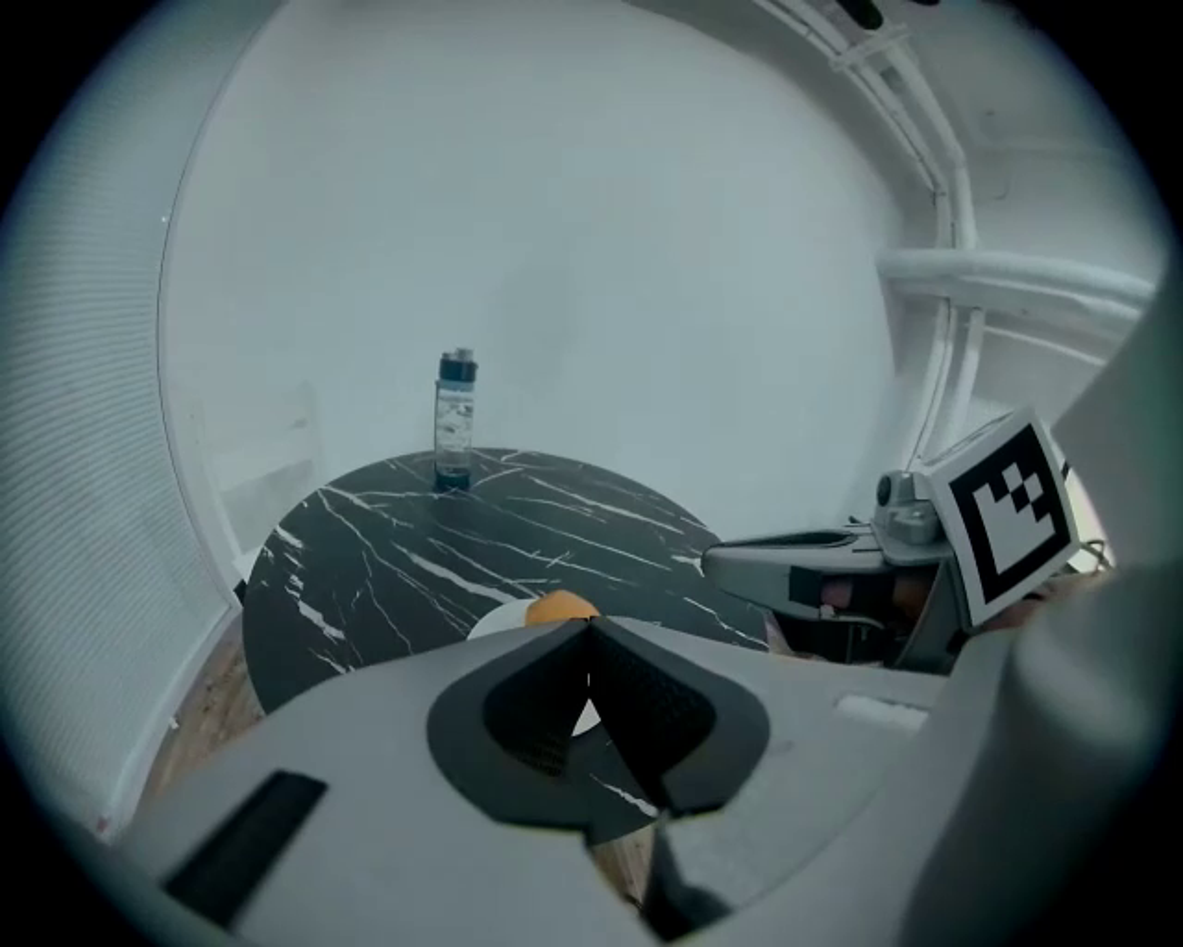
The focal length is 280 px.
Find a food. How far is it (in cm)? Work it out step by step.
Position in the image: (559, 609)
Opposite edges: (527, 610), (588, 602)
Apparent span = √((588 - 527)² + (610 - 602)²) = 62 px
Real span ≈ 5.8 cm
Depth = focal length × real span / apparent span = 280 × 5.8 / 62 = 26.2 cm
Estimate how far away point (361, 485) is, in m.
0.451
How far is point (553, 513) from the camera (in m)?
0.524
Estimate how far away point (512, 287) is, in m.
0.692
